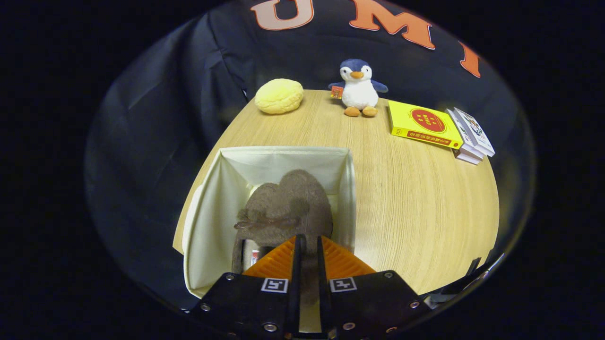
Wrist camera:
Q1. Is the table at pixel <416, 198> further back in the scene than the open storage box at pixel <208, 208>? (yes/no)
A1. yes

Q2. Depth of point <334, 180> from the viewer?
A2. 23.4 centimetres

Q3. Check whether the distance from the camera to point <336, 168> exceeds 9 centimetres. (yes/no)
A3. yes

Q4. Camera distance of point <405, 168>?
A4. 35.4 centimetres

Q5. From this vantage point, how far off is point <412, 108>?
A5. 41.4 centimetres

